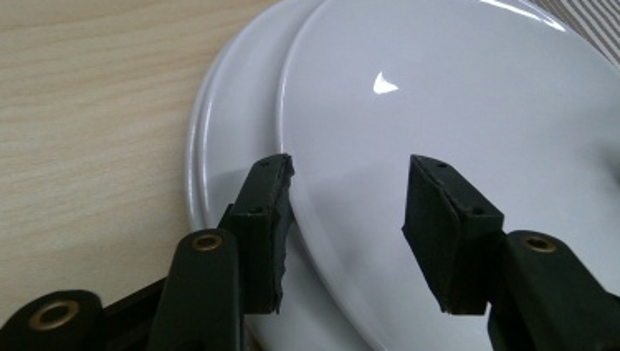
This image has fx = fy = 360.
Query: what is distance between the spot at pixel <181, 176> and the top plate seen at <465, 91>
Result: 13.9 centimeters
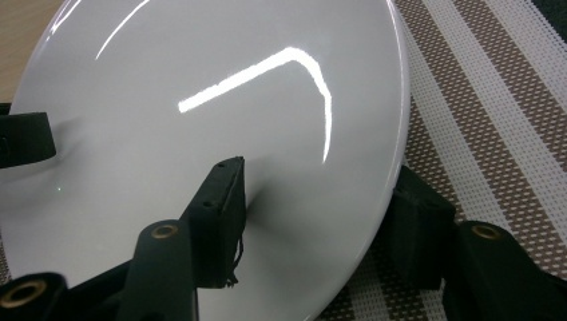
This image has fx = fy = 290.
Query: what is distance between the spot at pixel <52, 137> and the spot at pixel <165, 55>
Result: 7.0 centimeters
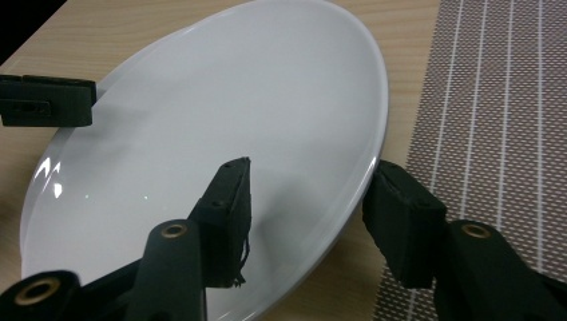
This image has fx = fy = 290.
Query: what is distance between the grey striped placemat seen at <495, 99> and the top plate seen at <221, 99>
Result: 15.1 centimeters
